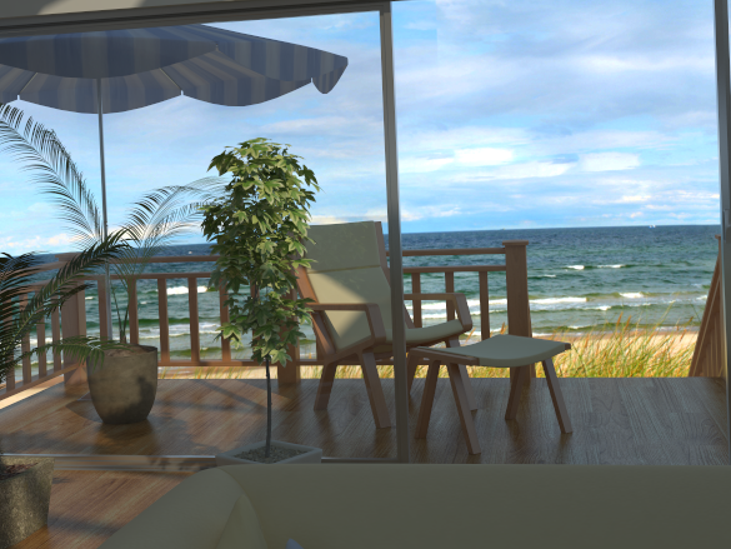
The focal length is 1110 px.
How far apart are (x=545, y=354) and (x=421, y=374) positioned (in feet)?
19.9

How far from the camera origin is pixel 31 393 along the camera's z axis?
4.99 meters

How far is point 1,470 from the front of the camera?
4036mm

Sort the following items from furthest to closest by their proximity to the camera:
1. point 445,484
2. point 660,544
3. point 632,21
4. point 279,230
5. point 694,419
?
point 632,21, point 694,419, point 279,230, point 445,484, point 660,544

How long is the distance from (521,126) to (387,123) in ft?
21.5

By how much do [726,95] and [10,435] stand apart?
3.40m

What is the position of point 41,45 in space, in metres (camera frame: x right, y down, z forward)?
(-1.44, -1.02, 4.83)

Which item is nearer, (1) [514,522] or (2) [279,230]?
(1) [514,522]

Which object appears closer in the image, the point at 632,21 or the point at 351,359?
the point at 351,359

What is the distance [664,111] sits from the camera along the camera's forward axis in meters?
10.7

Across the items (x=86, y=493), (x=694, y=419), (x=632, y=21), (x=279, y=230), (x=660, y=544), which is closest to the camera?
(x=660, y=544)

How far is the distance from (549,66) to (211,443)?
23.1ft

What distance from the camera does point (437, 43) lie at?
35.7ft

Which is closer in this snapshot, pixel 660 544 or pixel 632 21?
pixel 660 544

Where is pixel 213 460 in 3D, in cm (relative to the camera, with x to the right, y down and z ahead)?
(-66, 81, 486)

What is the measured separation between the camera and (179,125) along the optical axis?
187 inches

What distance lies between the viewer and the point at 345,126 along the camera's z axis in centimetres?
464

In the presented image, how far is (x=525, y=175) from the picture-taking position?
11.0 metres

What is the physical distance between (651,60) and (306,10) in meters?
6.84

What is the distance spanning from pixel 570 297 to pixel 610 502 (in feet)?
29.6

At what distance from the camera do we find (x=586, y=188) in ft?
35.8

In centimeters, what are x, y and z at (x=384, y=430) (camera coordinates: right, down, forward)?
(8, 65, 474)

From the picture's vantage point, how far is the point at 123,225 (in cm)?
484
